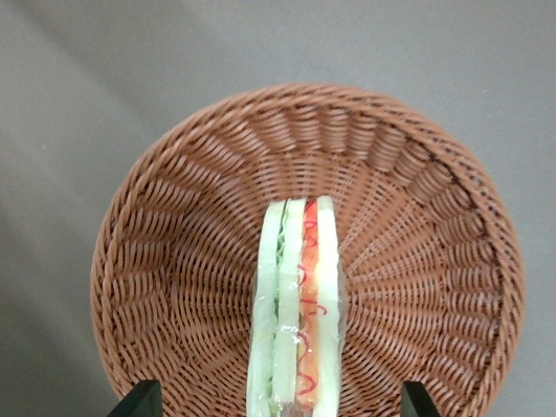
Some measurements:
Question: Splitting the photo down the middle, which half would be wrong to throw away if the part of the basket at 156,241 is needed, right or left?
Options: right | left
Answer: left

Question: If you read the photo like a line of English text, does the basket at 156,241 come after or before the middle?
Options: before | after
Answer: before

